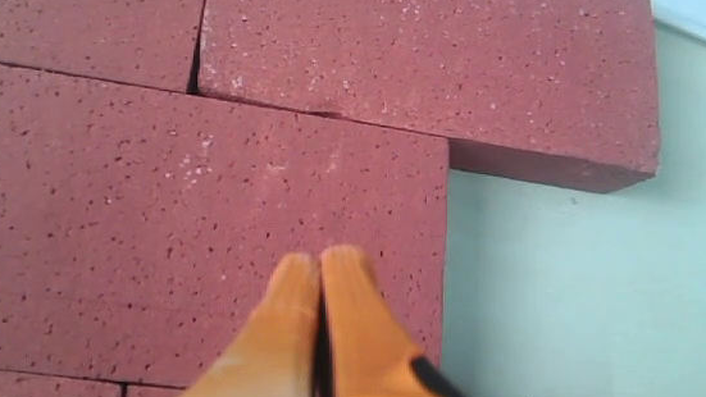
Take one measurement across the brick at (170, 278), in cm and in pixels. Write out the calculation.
Actual size ~ 11.7 cm
Endpoints: (159, 383), (189, 102)
Apparent size = sqrt((189 - 159)**2 + (383 - 102)**2) = 283 px
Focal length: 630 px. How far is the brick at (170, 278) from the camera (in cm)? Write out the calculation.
Depth = focal length * actual size / apparent size = 630 * 11.7 / 283 = 26.0 cm
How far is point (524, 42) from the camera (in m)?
0.326
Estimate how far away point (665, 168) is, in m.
0.379
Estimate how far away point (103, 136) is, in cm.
27.3
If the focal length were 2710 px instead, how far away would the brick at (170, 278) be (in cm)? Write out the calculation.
Depth = focal length * actual size / apparent size = 2710 * 11.7 / 283 = 112.0 cm
